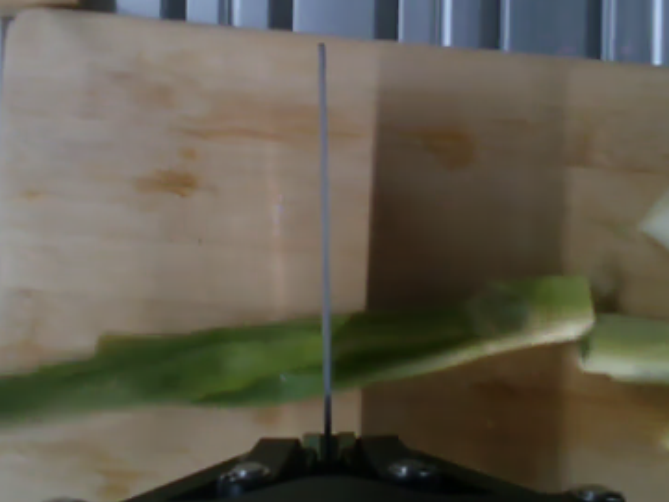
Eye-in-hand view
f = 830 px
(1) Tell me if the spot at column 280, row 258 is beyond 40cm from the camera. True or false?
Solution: False
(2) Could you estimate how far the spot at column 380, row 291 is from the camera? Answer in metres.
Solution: 0.285m
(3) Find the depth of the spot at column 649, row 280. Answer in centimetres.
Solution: 28.3cm
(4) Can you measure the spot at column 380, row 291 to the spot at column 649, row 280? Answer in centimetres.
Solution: 9.1cm
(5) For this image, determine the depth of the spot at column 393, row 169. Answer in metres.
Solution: 0.284m
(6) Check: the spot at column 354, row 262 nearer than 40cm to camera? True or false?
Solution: True
